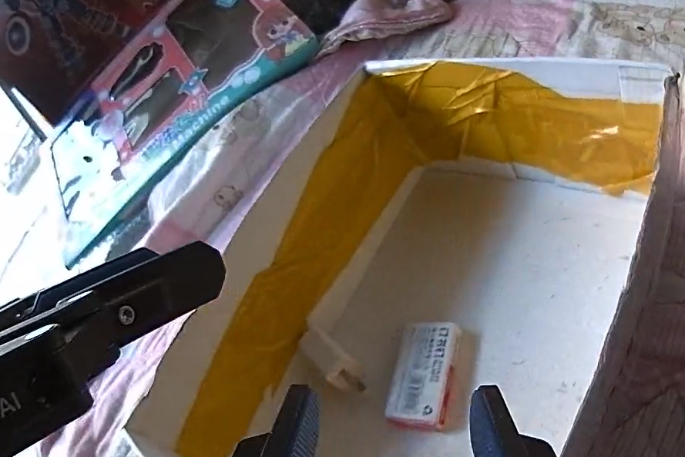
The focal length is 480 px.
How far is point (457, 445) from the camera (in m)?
0.279
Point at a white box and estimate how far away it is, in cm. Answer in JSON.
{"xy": [665, 127], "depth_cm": 19.1}
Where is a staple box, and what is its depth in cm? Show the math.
Position in the image: (430, 378)
Edges: (412, 427), (436, 321)
Size in the image = √((436 − 412)² + (427 − 321)²) = 109 px
True size ≈ 7.1 cm
Distance = focal length × true size ÷ size in the image = 480 × 7.1 ÷ 109 = 31.3 cm
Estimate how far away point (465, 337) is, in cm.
31.7
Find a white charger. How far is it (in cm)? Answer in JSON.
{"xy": [330, 362], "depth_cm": 31.7}
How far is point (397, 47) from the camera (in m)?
0.564
